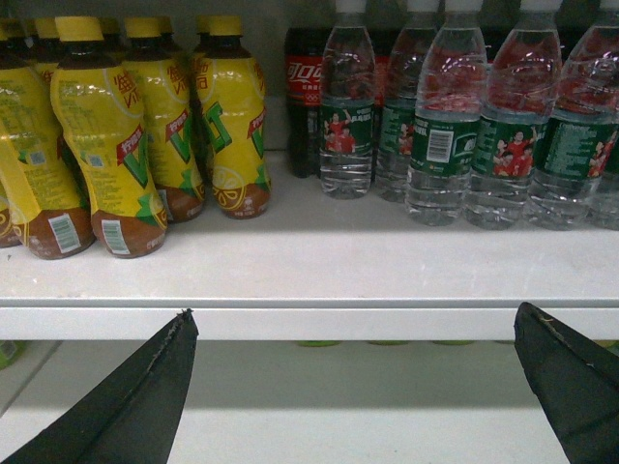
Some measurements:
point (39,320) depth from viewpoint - 0.322 metres.
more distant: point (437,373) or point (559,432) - Point (437,373).
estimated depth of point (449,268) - 0.362 metres.
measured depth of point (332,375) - 0.562 metres.
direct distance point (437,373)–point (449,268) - 0.266 metres.
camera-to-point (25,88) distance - 0.307 metres.
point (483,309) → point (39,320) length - 0.370 metres.
